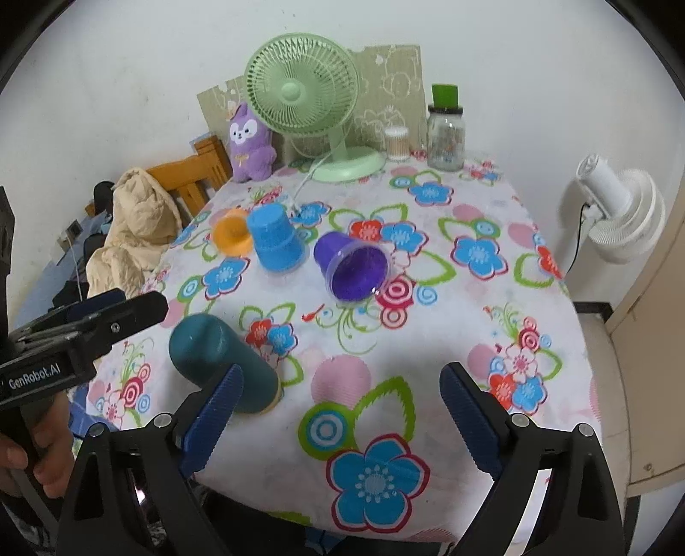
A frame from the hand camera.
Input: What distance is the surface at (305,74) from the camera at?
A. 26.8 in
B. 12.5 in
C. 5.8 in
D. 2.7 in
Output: B. 12.5 in
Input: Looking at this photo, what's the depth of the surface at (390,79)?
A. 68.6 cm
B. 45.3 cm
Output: B. 45.3 cm
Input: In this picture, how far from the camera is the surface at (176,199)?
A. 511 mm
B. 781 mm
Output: B. 781 mm
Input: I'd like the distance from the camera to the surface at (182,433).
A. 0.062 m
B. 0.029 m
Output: A. 0.062 m
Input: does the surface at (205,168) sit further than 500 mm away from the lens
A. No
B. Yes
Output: B. Yes
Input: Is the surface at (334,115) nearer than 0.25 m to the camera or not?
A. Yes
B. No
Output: B. No
